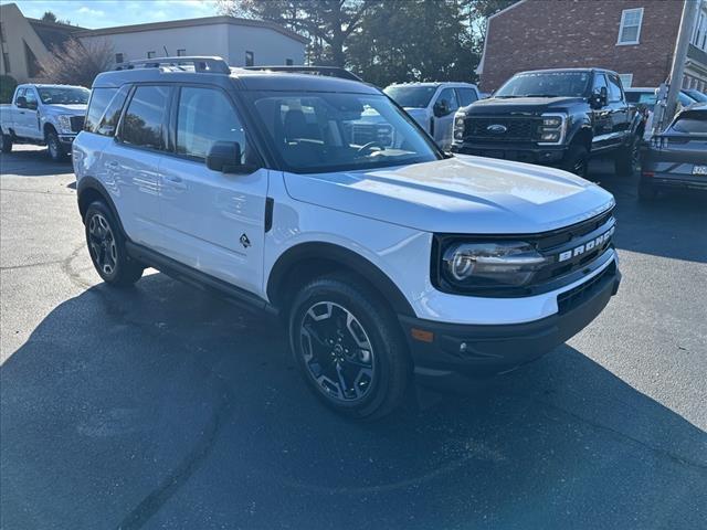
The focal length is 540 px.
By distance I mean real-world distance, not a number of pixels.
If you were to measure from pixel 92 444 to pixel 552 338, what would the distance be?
8.09ft

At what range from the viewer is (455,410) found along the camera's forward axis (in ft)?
10.7

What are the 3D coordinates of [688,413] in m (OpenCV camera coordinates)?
(1.97, 0.87, 3.19)

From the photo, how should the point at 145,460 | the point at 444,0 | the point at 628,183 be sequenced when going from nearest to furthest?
the point at 145,460 → the point at 628,183 → the point at 444,0

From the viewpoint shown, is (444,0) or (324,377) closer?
(324,377)

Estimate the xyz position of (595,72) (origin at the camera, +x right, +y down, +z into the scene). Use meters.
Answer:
(4.23, -3.36, 9.45)

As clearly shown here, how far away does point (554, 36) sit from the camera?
2764 centimetres

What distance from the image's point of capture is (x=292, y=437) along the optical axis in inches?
118

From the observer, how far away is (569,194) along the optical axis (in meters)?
3.07

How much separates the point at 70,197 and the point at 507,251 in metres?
9.20

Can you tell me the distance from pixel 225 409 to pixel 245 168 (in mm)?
1456

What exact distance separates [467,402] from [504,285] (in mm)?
1070

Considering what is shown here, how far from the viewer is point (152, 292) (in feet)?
17.0

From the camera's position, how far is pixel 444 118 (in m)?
11.6

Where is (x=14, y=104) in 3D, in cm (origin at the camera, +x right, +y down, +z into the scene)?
(-993, -471, 1588)

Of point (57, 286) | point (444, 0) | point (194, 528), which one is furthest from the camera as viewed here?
point (444, 0)

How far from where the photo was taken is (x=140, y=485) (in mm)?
2617

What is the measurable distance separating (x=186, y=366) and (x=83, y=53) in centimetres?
3033

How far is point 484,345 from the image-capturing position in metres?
2.52

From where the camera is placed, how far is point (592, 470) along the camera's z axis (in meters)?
2.73

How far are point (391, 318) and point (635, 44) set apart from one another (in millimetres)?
28215

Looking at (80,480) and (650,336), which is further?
(650,336)
